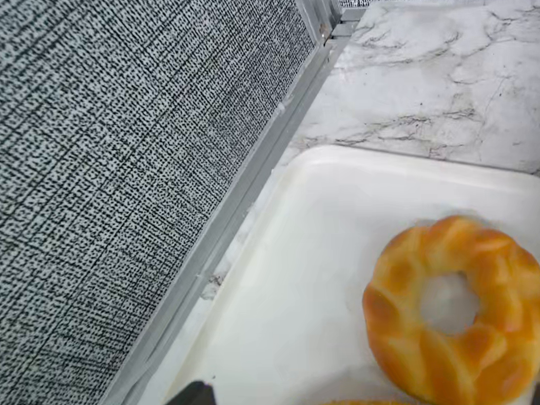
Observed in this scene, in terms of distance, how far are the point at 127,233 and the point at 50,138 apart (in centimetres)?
8.9

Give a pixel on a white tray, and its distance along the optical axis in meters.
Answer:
(289, 262), 0.263 meters

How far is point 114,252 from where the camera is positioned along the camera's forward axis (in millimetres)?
341

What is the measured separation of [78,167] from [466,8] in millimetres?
383

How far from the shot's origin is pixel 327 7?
44.4cm

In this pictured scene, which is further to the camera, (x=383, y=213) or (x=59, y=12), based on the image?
(x=59, y=12)

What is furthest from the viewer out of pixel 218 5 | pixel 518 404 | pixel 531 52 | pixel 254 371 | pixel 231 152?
pixel 231 152

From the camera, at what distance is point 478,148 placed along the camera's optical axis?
0.236 metres

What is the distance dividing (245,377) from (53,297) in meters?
0.168

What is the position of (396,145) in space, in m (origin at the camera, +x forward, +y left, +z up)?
(0.275, -0.107, 0.046)

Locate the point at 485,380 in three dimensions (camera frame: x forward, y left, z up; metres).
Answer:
(0.147, -0.104, -0.082)

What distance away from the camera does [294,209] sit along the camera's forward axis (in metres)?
0.286

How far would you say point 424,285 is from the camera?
19.0cm

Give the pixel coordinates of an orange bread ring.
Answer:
(401, 341)

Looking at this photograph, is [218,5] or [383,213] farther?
[218,5]

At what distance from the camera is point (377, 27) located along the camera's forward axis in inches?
14.51

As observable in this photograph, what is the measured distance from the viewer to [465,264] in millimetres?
179

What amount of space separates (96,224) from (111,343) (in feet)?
0.334

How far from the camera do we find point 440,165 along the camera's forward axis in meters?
0.230
